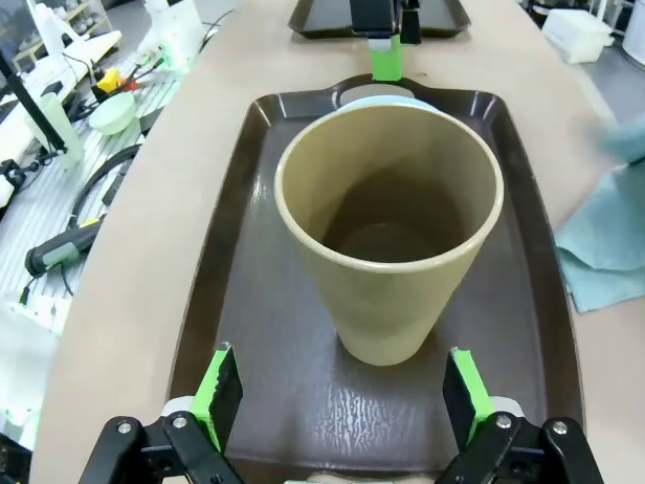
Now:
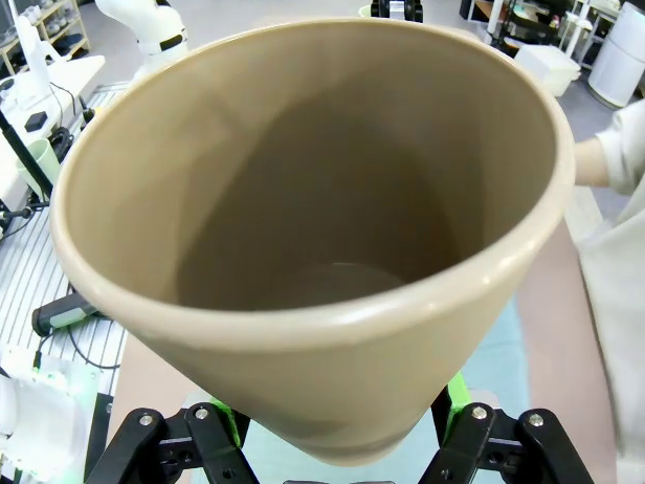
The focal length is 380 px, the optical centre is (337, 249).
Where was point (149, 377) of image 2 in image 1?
[106, 281]
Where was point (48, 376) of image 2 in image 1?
[34, 313]
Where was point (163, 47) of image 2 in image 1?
[171, 2]
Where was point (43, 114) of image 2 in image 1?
[59, 83]
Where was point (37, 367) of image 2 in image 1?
[23, 303]
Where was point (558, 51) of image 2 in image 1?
[589, 15]
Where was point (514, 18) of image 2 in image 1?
out of view
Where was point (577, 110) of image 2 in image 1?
[614, 75]
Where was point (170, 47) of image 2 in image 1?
[177, 2]
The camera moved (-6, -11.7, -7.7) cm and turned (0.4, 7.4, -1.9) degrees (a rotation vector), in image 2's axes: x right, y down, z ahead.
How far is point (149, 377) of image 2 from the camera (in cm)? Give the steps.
Match in image 1: (106, 281)
Lens distortion: too large to triangulate
Estimated depth ~ 37.1 cm
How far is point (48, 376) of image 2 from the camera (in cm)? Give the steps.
Match in image 1: (34, 313)
Lens distortion: too large to triangulate
Estimated depth ~ 45.3 cm
